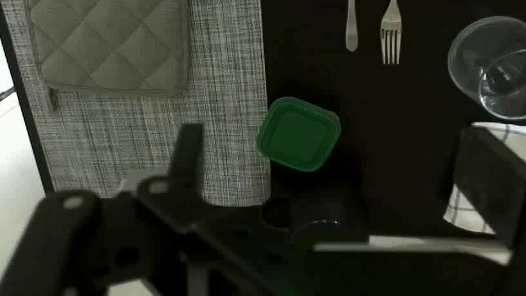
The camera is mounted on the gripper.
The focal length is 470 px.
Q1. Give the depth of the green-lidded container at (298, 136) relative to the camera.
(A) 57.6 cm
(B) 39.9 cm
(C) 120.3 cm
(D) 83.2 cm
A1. (A) 57.6 cm

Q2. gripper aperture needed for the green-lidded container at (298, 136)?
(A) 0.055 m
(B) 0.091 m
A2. (B) 0.091 m

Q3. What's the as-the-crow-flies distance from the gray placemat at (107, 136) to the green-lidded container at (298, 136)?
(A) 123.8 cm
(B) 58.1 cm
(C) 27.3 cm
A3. (C) 27.3 cm

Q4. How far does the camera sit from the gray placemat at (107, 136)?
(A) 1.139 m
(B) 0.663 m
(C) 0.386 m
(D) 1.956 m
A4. (B) 0.663 m

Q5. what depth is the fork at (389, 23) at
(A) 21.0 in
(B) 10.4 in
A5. (A) 21.0 in

